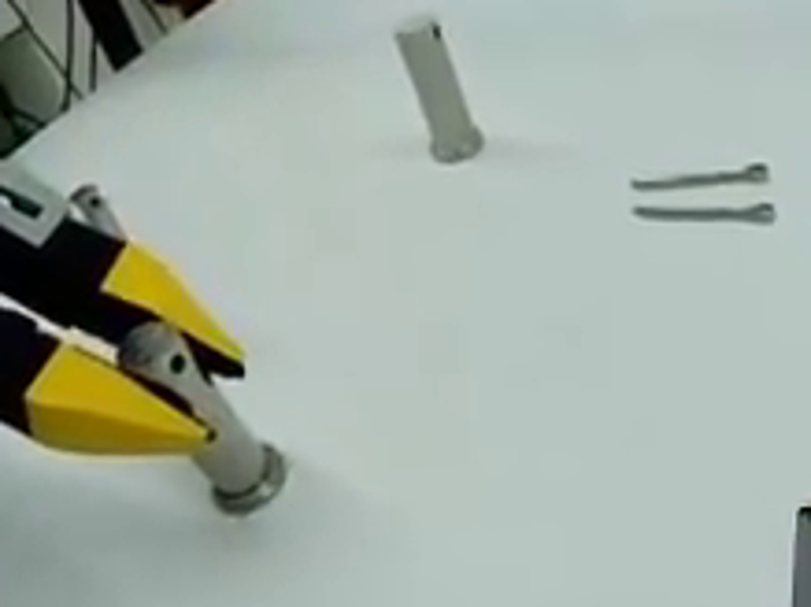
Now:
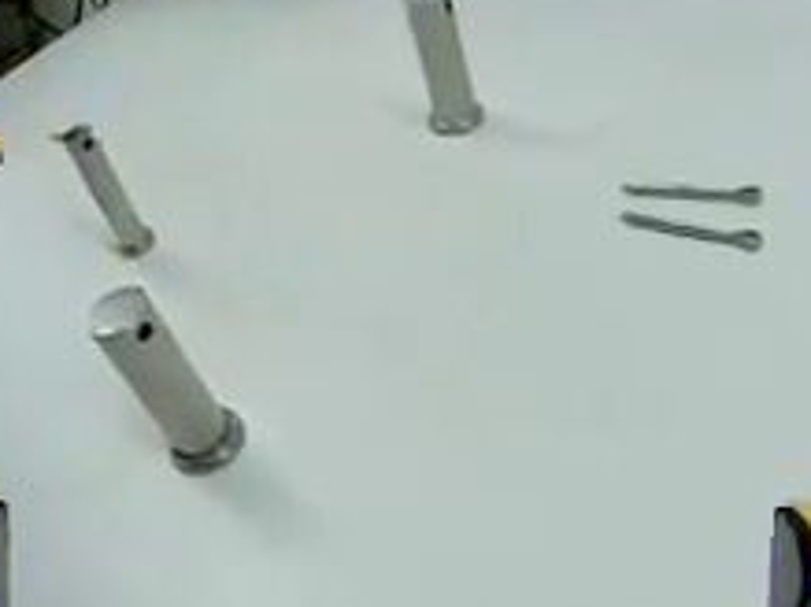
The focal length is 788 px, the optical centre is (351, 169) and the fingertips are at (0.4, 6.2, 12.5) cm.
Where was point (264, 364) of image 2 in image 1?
[297, 399]
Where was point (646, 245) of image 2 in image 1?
[657, 237]
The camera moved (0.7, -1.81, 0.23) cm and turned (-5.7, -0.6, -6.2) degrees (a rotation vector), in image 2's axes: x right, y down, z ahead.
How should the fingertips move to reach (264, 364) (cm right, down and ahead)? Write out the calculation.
Same point in image 1: (297, 399)
Lens distortion: small
Corrected for the turn = (297, 399) rotated by (5.7, 0.6, 6.2) degrees = (287, 310)
Shift in y = 310 − 364 = -54 px
Pixels from centre = 310 − 169 = 141 px
Depth = (focal length × move down − pixels from centre × move ahead) / shift = (788 × (-1.81) − 141 × 0.23) / (-54) = (-1426.28 − 32.43) / (-54) = -1458.71 / (-54) = 27.0 cm
Right of the camera ≈ -3.0 cm
Down from the camera ≈ 6.9 cm
From the fingertips = (right, down, depth) − fingertips = (-3.0, 6.9, 27.0) − (0.4, 6.2, 12.5) = (-3.4, 0.7, 14.5) cm
Between the fingers? no
